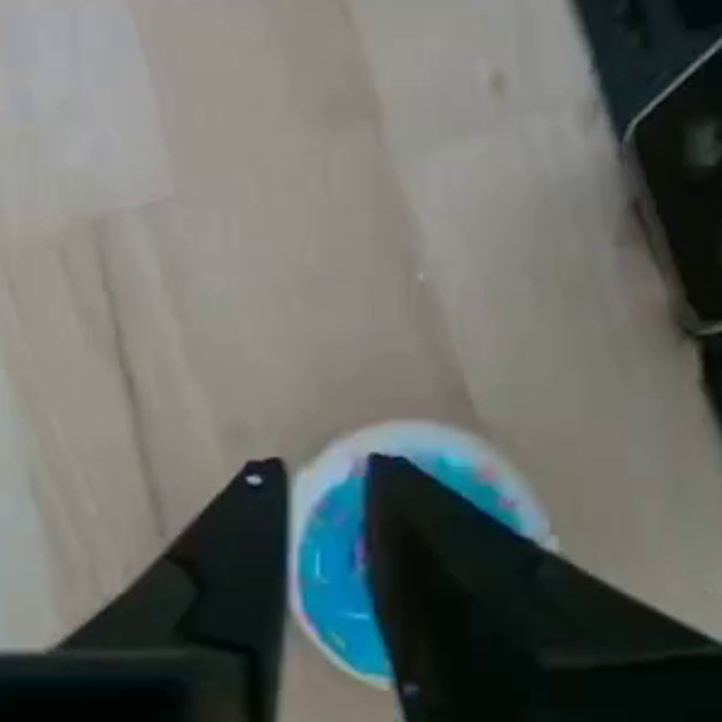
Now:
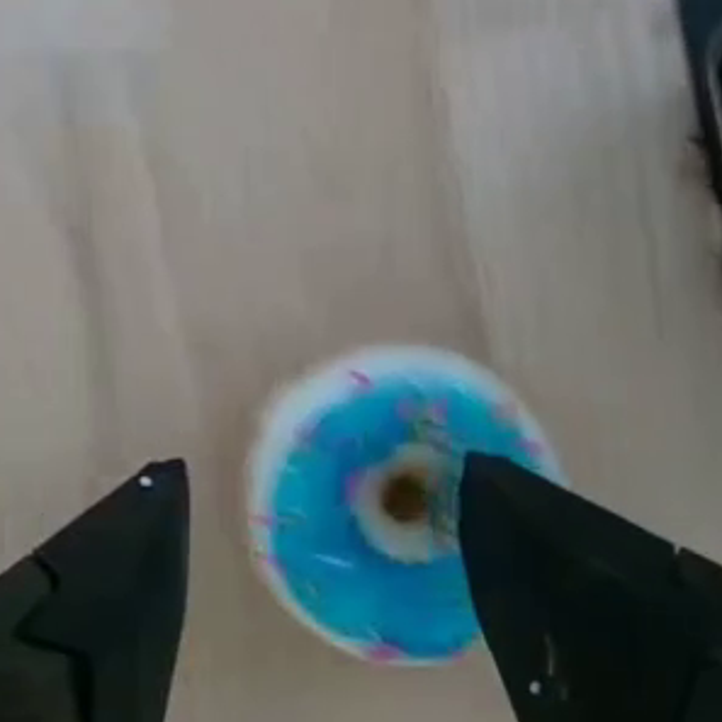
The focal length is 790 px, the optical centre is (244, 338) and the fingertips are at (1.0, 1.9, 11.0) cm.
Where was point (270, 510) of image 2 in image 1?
[301, 577]
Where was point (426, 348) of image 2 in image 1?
[421, 421]
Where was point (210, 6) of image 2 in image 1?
[205, 152]
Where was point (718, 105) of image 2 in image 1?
[641, 181]
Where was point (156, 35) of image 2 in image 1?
[165, 182]
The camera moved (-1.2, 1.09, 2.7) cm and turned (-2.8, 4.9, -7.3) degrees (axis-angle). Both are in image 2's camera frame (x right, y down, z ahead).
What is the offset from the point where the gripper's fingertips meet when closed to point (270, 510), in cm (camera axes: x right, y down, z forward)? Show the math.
Same point in image 1: (301, 577)
Lens distortion: small
Corrected for the turn = (301, 577) rotated by (2.8, -4.9, 7.3) degrees = (205, 536)
Parallax in x = 205 − 270 = -65 px
Pixels from centre = 205 − 244 = -39 px
Depth = (focal length × move right − pixels from centre × move ahead) ÷ parallax = (790 × (-1.2) − (-39) × 2.7) ÷ (-65) = (-948 − (-105.3)) ÷ (-65) = -842.7 ÷ (-65) = 13.0 cm
Right of the camera = (x − centre x) × depth ÷ focal length = (270 − 244) × 13.0 ÷ 790 = 0.4 cm
Down from the camera = (y − centre y) × depth ÷ focal length = (510 − 338) × 13.0 ÷ 790 = 2.8 cm
From the fingertips = (right, down, depth) − fingertips = (0.4, 2.8, 13.0) − (1.0, 1.9, 11.0) = (-0.6, 0.9, 2.0) cm
Between the fingers? no
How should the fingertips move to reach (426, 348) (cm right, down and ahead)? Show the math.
Same point in image 1: (421, 421)
Lens distortion: small
Corrected for the turn = (421, 421) rotated by (2.8, -4.9, 7.3) degrees = (342, 398)
Parallax in x = 342 − 426 = -84 px
Pixels from centre = 342 − 244 = 98 px
Depth = (focal length × move right − pixels from centre × move ahead) ÷ parallax = (790 × (-1.2) − 98 × 2.7) ÷ (-84) = (-948 − 264.6) ÷ (-84) = -1212.6 ÷ (-84) = 14.4 cm
Right of the camera = (x − centre x) × depth ÷ focal length = (426 − 244) × 14.4 ÷ 790 = 3.3 cm
Down from the camera = (y − centre y) × depth ÷ focal length = (348 − 338) × 14.4 ÷ 790 = 0.2 cm
From the fingertips = (right, down, depth) − fingertips = (3.3, 0.2, 14.4) − (1.0, 1.9, 11.0) = (2.3, -1.7, 3.4) cm
Between the fingers? no
